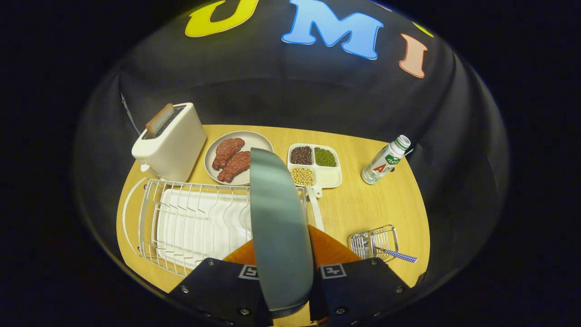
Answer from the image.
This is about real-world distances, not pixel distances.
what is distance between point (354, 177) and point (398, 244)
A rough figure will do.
29 cm.

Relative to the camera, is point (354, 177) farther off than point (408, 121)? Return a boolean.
False

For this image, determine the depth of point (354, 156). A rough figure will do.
49 cm.

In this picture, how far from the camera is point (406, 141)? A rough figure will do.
28 cm.

